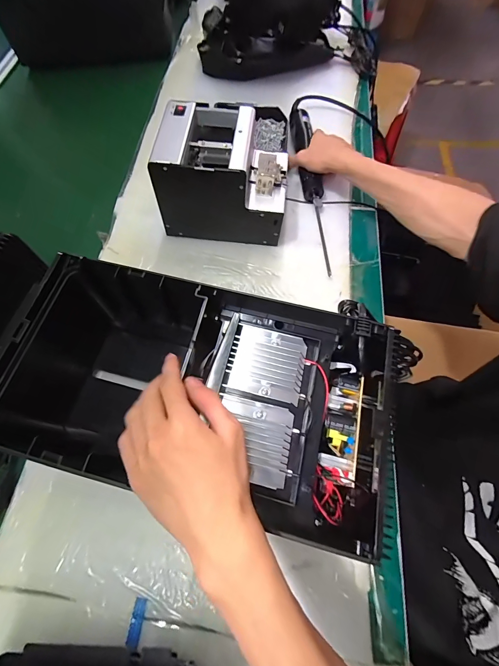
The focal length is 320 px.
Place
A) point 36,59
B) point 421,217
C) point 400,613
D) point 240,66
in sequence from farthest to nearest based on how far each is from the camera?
point 36,59, point 240,66, point 421,217, point 400,613

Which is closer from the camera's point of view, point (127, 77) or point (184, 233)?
point (184, 233)

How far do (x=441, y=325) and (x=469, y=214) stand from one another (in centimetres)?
49.8

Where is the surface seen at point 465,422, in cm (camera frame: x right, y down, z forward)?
(22.5, 9.2, 35.4)

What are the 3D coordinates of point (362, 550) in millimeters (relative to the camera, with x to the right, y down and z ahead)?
(81, 157, 248)

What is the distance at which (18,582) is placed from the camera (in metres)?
0.331

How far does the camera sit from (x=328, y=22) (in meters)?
0.664

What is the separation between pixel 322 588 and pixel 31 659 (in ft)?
0.879

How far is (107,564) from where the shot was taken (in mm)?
340

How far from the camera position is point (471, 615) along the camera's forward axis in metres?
0.305

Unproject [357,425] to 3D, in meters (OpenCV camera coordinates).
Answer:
(0.101, 0.086, 0.312)

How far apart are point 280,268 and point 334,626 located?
0.418 metres

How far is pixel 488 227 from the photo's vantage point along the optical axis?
37.2 cm

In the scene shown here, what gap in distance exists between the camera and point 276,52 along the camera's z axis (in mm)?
624

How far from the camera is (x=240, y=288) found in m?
0.473

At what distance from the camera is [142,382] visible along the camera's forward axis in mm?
408

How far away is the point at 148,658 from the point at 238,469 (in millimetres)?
208

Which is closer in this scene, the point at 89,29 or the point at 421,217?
the point at 421,217

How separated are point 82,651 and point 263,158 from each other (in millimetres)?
572

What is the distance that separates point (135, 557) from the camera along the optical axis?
1.127ft

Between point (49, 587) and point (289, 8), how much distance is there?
40.21 inches

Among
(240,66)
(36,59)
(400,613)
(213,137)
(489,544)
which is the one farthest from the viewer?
(36,59)

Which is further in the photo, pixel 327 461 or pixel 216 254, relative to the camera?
pixel 216 254
